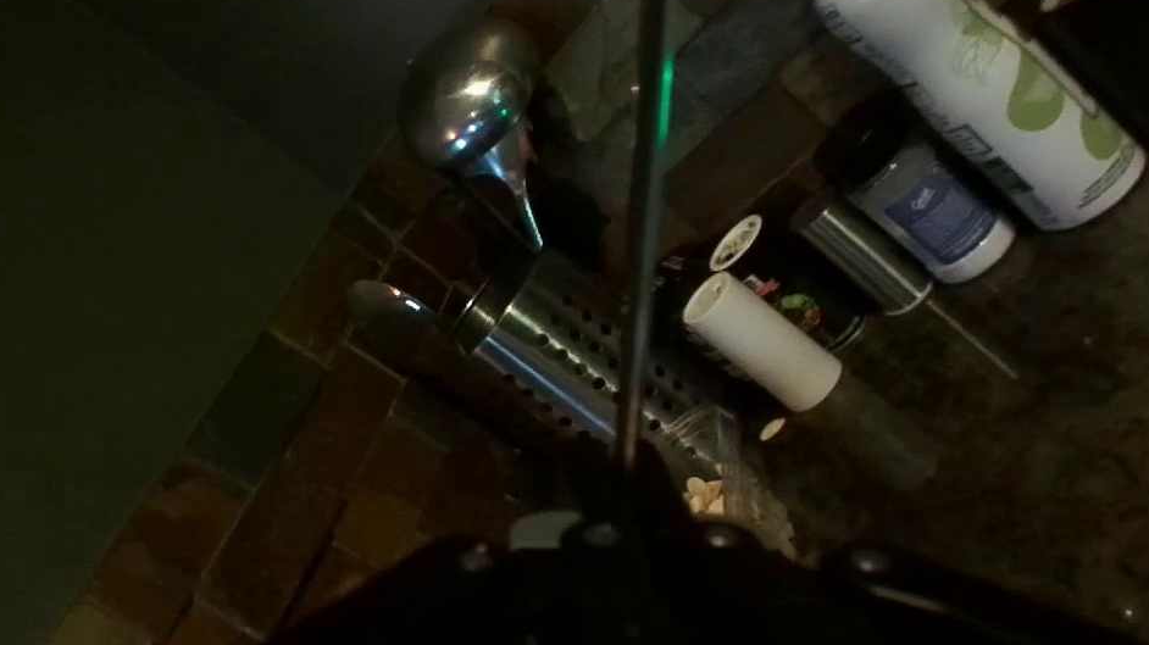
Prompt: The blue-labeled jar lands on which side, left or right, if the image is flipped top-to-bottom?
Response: right

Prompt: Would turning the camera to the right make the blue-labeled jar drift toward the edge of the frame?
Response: no

